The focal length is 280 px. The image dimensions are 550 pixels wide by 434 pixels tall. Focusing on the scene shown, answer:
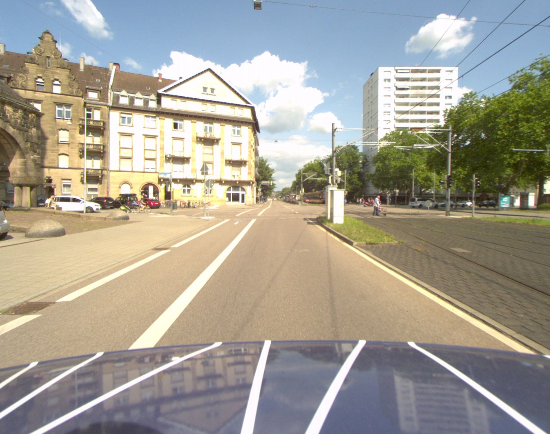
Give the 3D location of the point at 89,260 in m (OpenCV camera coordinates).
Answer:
(-5.26, 1.21, 7.86)

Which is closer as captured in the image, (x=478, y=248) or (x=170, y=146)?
(x=478, y=248)

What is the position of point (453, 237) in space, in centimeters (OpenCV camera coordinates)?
(719, 78, 1153)

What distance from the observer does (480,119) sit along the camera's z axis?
129ft

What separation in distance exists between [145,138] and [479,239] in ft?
148

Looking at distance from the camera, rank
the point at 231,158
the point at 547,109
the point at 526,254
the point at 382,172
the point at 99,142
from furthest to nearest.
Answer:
the point at 382,172 → the point at 231,158 → the point at 99,142 → the point at 547,109 → the point at 526,254

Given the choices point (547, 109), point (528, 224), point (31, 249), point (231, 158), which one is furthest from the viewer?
point (231, 158)

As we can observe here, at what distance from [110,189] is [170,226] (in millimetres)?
32045

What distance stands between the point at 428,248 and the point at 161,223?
14892mm

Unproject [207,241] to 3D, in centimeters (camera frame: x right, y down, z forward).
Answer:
(-282, 97, 1151)

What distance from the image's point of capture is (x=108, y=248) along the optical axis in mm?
9524

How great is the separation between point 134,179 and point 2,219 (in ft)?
120

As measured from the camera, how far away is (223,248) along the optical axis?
9752 millimetres

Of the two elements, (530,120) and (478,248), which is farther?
(530,120)

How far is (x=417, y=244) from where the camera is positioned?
31.7ft

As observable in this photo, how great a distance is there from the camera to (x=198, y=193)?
47.4 metres

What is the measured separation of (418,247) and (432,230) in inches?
233

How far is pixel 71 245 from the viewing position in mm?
9820

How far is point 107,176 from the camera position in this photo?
41538mm

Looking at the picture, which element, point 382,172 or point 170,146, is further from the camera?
point 382,172

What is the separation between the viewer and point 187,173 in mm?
46419

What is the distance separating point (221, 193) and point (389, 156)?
4844 centimetres

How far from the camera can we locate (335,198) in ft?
47.2
